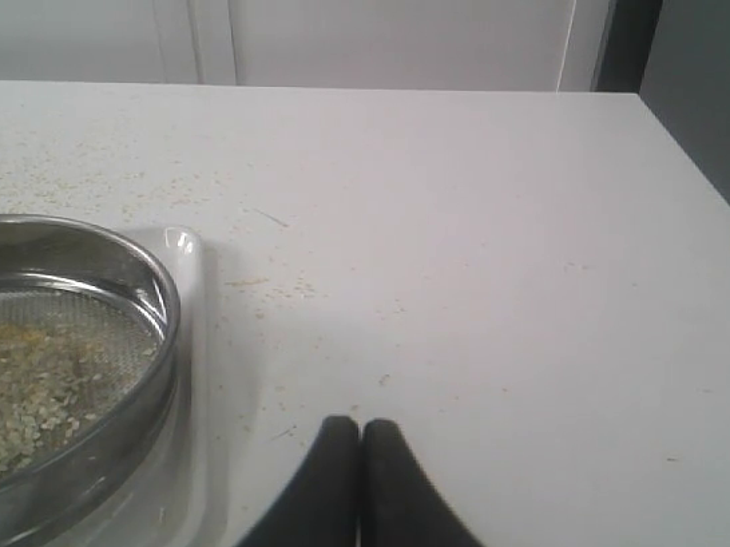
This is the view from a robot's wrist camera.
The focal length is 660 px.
What distance along the pointing axis separates the jaws from the tray at (195, 442) (centimetres)? A rough figure will do.
=> 18
In this wrist-cam shot, is the tray at (195, 442) right of the fingers?
=> no
How far past the fingertips, in the pointing direction, is the sieve at (134, 403) (centimetres)? A rough figure will do.
=> 15
To get my fingers lined up with the sieve at (134, 403), which way and how far do I move sideways (centimetres)? A rough figure will do.
=> left: 9
